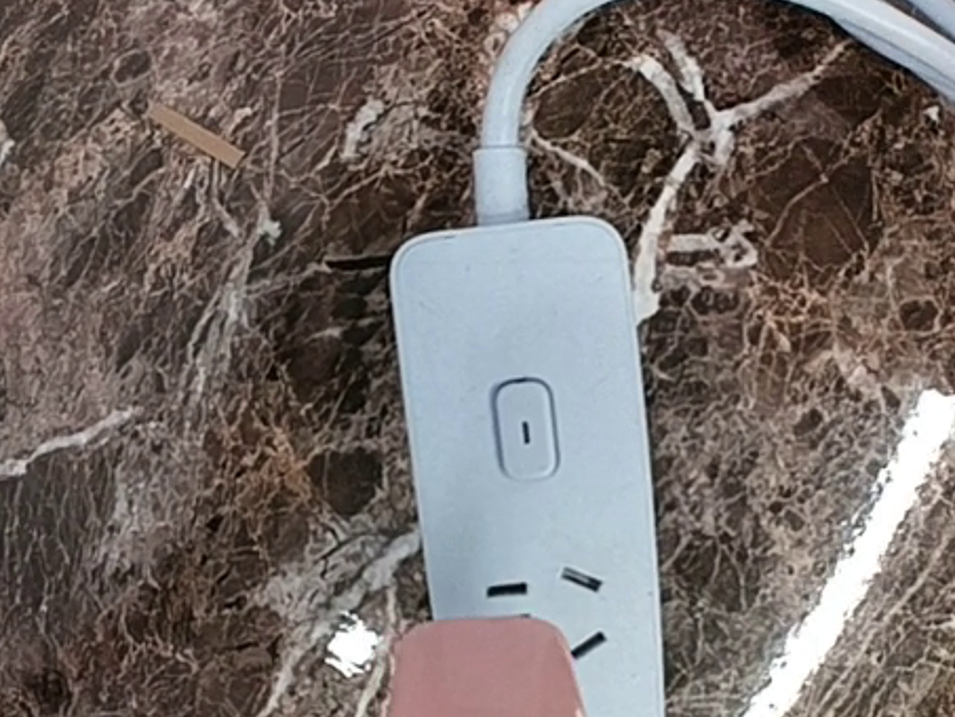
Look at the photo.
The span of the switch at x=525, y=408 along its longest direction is 1.8 centimetres.
